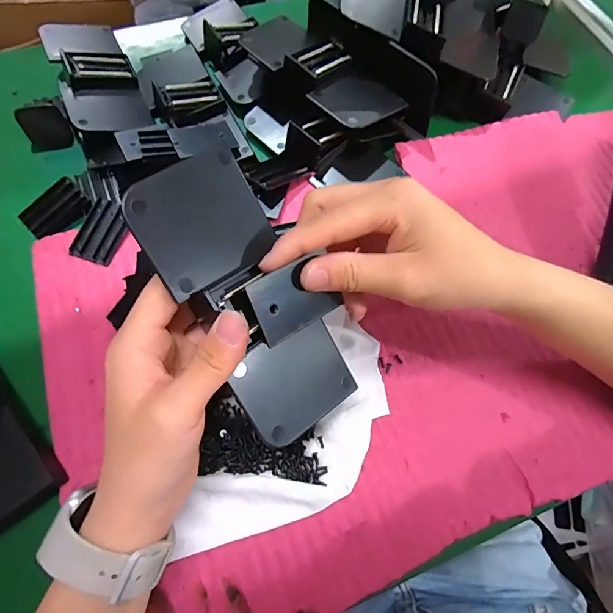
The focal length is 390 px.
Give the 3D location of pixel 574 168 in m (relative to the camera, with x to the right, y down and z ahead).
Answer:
(0.259, -0.133, 0.381)

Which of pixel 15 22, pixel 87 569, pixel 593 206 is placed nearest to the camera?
pixel 87 569

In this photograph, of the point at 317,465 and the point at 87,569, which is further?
the point at 317,465

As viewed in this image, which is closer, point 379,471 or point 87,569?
point 87,569

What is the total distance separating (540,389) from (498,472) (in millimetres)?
72

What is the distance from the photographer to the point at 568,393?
0.294 m

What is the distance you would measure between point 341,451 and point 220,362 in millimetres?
128

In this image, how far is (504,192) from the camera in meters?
0.369

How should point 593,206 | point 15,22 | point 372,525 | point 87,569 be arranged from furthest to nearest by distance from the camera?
point 15,22 > point 593,206 > point 372,525 > point 87,569

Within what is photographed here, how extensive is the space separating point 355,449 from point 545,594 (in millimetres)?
318

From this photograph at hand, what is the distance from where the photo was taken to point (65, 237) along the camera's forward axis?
12.96 inches

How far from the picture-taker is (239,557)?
0.247 m

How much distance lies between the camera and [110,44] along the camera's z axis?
39.6 cm

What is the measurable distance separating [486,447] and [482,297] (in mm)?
130

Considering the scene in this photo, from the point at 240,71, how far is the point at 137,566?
16.76 inches

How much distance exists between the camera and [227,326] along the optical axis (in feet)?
0.615

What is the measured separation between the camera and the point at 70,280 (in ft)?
1.032

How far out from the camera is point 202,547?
0.244m

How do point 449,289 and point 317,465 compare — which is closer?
point 449,289

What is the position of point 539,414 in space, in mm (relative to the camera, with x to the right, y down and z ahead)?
(171, 79, 290)

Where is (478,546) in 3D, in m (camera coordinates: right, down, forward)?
(0.187, 0.260, 0.428)

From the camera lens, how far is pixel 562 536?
81.9 centimetres

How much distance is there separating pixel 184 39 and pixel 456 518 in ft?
1.717
